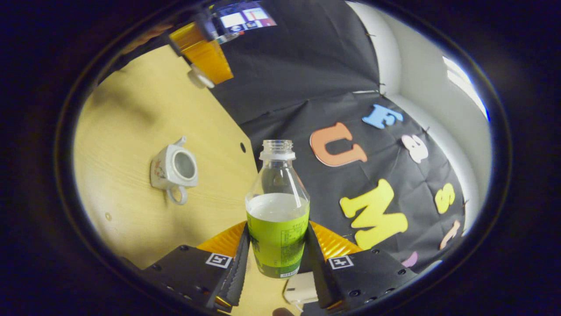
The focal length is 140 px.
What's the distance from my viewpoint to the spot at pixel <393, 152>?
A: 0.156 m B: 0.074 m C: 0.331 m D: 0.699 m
D
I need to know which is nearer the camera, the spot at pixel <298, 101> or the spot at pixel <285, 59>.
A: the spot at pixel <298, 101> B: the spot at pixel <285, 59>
B
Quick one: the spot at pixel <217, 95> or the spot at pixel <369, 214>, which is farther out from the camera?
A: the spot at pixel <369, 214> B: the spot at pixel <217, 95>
B
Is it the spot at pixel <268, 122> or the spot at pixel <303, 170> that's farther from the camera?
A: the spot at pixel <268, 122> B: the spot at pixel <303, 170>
A
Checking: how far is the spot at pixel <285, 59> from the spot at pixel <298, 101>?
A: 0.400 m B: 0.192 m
A
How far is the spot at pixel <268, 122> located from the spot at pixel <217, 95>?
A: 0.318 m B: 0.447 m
B
